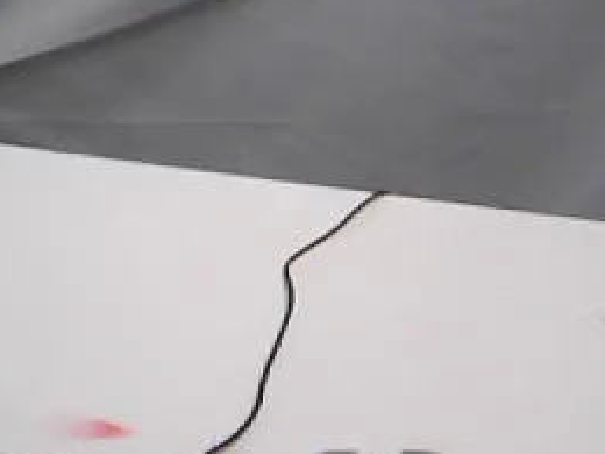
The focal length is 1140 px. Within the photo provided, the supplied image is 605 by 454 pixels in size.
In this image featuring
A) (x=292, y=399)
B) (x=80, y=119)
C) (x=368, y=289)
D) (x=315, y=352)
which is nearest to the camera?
(x=292, y=399)

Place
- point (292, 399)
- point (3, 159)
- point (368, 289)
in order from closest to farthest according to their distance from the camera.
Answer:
point (292, 399)
point (368, 289)
point (3, 159)

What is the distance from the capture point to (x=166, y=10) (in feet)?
4.235

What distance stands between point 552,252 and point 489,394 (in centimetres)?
16.4

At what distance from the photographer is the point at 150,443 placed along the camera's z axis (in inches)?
18.78

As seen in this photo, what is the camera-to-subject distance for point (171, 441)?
0.479 meters

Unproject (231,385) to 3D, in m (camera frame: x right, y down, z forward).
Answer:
(-0.032, 0.072, 0.519)

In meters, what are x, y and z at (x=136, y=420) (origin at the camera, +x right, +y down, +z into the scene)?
(-0.071, 0.083, 0.493)

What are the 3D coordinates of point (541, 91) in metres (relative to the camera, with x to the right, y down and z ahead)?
(0.262, -0.148, 1.254)

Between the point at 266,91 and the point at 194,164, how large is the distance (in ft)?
0.438

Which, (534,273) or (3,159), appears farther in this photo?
(3,159)

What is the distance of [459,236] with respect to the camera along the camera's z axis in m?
0.674

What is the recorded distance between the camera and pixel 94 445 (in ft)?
1.557

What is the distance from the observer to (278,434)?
0.487m

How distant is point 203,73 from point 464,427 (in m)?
0.888

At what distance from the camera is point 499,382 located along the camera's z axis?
52.8cm

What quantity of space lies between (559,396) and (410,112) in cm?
80.2

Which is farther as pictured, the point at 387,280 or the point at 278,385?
the point at 387,280

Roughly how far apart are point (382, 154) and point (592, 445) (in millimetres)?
859

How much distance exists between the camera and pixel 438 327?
0.573 m

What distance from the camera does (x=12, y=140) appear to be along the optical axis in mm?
1412

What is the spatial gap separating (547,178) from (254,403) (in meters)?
0.856

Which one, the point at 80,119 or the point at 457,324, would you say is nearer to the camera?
the point at 457,324
